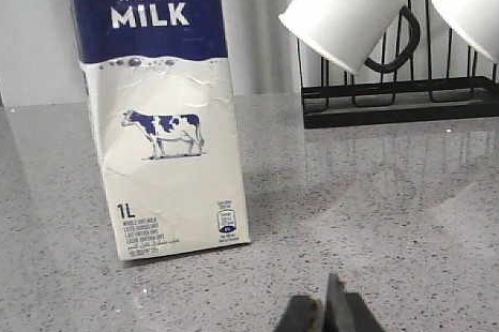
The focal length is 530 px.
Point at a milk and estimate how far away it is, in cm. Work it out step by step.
Position in the image: (151, 38)
Edges: (91, 119), (233, 101)
Size in the image = √((233 − 91)² + (119 − 101)²) = 143 px
Actual size ≈ 7.1 cm
Distance = focal length × actual size ÷ size in the image = 530 × 7.1 ÷ 143 = 26.3 cm
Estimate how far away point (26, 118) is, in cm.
63.1
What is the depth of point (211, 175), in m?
0.29
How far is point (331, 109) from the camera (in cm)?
56.2
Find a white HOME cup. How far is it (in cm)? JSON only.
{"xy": [490, 11], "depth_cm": 47.0}
